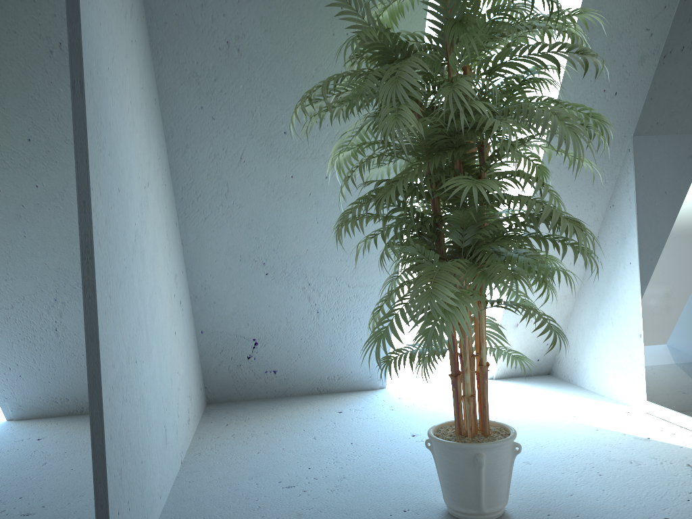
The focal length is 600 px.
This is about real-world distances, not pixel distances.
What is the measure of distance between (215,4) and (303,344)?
74.7 inches

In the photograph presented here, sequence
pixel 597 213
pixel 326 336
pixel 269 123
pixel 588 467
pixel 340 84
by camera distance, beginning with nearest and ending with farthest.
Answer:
1. pixel 340 84
2. pixel 588 467
3. pixel 269 123
4. pixel 597 213
5. pixel 326 336

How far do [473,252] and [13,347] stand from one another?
49.6 inches

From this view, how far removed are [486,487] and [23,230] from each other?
1478 millimetres

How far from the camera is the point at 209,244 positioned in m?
2.98

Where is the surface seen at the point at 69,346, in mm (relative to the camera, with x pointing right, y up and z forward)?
(-590, -185, 1277)

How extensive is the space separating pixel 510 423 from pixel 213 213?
5.77ft

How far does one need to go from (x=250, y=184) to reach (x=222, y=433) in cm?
125

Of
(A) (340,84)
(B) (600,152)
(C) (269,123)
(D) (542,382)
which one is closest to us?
(A) (340,84)

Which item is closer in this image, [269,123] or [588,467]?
[588,467]

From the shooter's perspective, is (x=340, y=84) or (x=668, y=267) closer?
(x=340, y=84)

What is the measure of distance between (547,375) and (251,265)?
2120 mm

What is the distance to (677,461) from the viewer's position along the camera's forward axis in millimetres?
2282

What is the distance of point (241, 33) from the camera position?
2403 mm

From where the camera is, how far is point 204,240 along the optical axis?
2962 millimetres

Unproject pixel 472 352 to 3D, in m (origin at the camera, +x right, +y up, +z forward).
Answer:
(0.41, -0.30, 1.94)

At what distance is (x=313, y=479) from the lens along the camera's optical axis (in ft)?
7.58

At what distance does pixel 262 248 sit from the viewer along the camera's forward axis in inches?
120

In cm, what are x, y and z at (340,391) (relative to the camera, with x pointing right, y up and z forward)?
(-4, -83, 377)

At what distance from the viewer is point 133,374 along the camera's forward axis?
1.78m

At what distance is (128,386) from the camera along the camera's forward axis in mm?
1706

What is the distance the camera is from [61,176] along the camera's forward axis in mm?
1290
